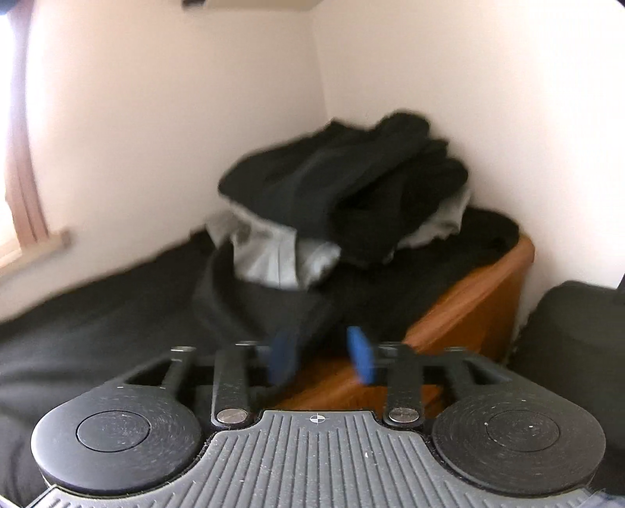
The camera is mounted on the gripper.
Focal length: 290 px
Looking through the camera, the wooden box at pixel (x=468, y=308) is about 21.5 cm away.
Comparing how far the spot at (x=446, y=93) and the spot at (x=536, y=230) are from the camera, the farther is the spot at (x=446, y=93).
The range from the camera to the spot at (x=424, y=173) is 30.3 cm.
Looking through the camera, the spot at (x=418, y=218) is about 27.9 cm away.
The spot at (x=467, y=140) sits 33.4 cm from the camera.
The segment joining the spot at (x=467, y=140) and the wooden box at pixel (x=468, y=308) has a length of 24.6 cm.
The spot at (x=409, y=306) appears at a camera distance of 21.6 cm.
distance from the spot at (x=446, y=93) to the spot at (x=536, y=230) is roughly 22.0 cm
